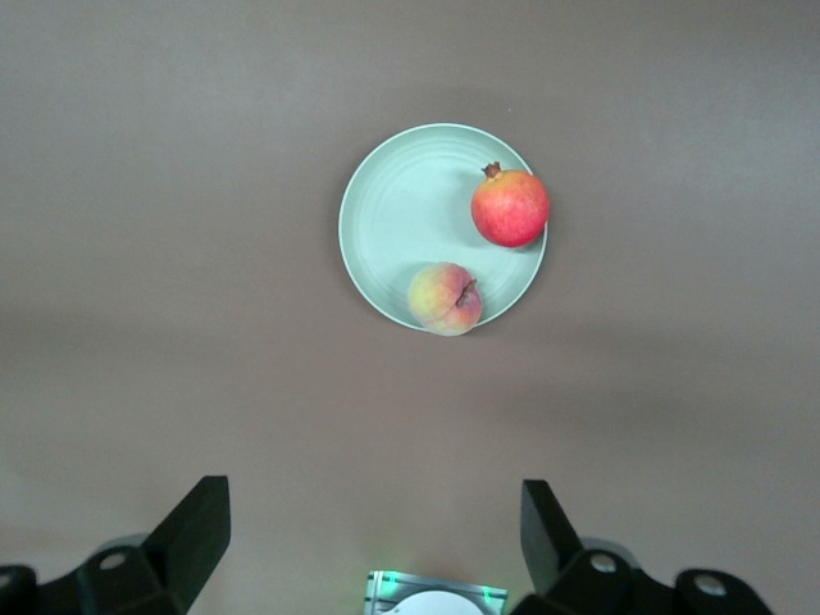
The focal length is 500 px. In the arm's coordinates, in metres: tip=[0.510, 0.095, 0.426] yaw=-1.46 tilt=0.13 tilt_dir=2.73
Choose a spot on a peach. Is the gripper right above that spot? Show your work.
Peach: pixel (442, 295)
Where the gripper would land: (421, 289)
Offset right in the picture ≈ 0.022 m
Offset up in the picture ≈ -0.005 m
Picture right, in the arm's axes = (cos(yaw), sin(yaw)) = (cos(-1.46), sin(-1.46)) = (0.111, -0.994)
Picture up, in the arm's axes = (-sin(yaw), cos(yaw)) = (0.994, 0.111)
Move = offset right * picture right + offset up * picture up = 0.022 * (0.111, -0.994) + (-0.005) * (0.994, 0.111) = (-0.003, -0.022) m
Goal = tip + move = (0.510, 0.095) + (-0.003, -0.022) = (0.507, 0.073) m
Distance to move = sqrt((-0.003)^2 + (-0.022)^2) = 0.022 m
Lined up (within 0.02 m)? 0.022 >= 0.02, so no
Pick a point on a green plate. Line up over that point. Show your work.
Green plate: pixel (405, 221)
Where the gripper would land: (421, 289)
Offset right in the picture ≈ -0.020 m
Offset up in the picture ≈ 0.066 m
Picture right, in the arm's axes = (cos(yaw), sin(yaw)) = (cos(-1.46), sin(-1.46)) = (0.111, -0.994)
Picture up, in the arm's axes = (-sin(yaw), cos(yaw)) = (0.994, 0.111)
Move = offset right * picture right + offset up * picture up = -0.020 * (0.111, -0.994) + 0.066 * (0.994, 0.111) = (0.063, 0.027) m
Goal = tip + move = (0.510, 0.095) + (0.063, 0.027) = (0.573, 0.122) m
Distance to move = sqrt(0.063^2 + 0.027^2) = 0.069 m
Lined up to begin with (within 0.02 m)? 0.069 >= 0.02, so no
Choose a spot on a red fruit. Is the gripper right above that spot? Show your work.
Red fruit: pixel (510, 201)
Where the gripper would land: (421, 289)
Offset right in the picture ≈ 0.086 m
Offset up in the picture ≈ 0.087 m
Picture right, in the arm's axes = (cos(yaw), sin(yaw)) = (cos(-1.46), sin(-1.46)) = (0.111, -0.994)
Picture up, in the arm's axes = (-sin(yaw), cos(yaw)) = (0.994, 0.111)
Move = offset right * picture right + offset up * picture up = 0.086 * (0.111, -0.994) + 0.087 * (0.994, 0.111) = (0.096, -0.076) m
Goal = tip + move = (0.510, 0.095) + (0.096, -0.076) = (0.606, 0.019) m
Distance to move = sqrt(0.096^2 + (-0.076)^2) = 0.122 m
Lined up (within 0.02 m)? 0.122 >= 0.02, so no
